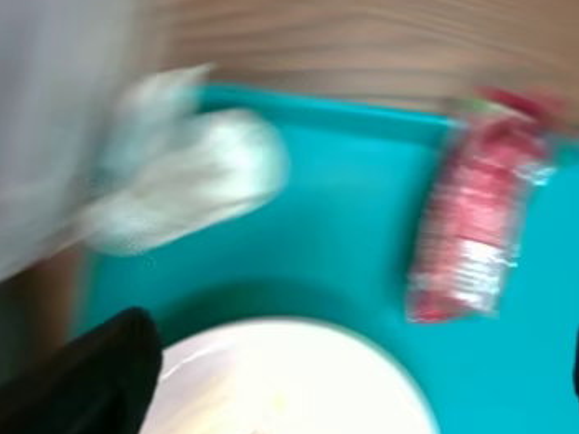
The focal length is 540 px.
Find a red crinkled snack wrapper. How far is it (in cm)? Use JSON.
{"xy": [497, 154], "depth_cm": 29.1}
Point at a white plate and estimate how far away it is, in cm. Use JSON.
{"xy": [271, 378], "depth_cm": 28.1}
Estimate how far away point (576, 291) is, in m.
0.326
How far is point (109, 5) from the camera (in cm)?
27.5
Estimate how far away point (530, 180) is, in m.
0.318
